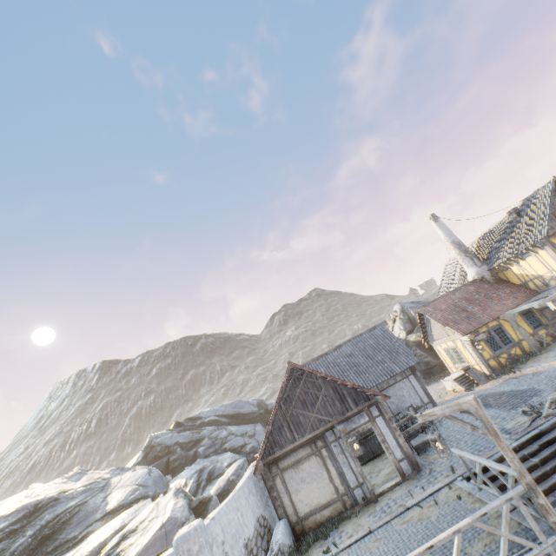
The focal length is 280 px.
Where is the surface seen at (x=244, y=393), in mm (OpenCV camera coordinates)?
(-8896, 30615, 73938)

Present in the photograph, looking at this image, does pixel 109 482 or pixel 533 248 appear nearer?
pixel 533 248

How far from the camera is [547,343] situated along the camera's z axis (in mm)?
17984

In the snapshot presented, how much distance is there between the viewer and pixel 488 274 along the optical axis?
70.2 ft

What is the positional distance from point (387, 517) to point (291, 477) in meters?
3.69

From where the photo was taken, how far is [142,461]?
26.2 meters

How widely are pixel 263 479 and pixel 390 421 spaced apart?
577 cm

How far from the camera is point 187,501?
12.6 m

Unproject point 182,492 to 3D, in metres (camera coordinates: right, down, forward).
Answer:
(-4.56, 10.27, 13.34)

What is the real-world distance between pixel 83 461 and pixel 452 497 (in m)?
96.9

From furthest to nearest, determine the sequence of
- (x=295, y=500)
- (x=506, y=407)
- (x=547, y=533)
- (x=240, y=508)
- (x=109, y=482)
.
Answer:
(x=109, y=482)
(x=506, y=407)
(x=295, y=500)
(x=240, y=508)
(x=547, y=533)

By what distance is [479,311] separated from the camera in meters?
19.1

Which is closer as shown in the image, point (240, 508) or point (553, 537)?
point (553, 537)

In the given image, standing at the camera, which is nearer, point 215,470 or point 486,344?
point 486,344

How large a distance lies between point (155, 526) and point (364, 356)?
13.7 m

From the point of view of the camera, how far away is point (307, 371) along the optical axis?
11.9 metres

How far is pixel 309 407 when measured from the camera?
11.9 m

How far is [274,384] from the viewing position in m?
69.9

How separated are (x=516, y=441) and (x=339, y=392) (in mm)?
6214

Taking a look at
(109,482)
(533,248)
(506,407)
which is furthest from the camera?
(109,482)

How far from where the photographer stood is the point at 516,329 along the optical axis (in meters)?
18.3

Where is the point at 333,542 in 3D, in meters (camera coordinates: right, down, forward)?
(1.80, 8.63, 9.07)

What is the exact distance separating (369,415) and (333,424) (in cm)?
166
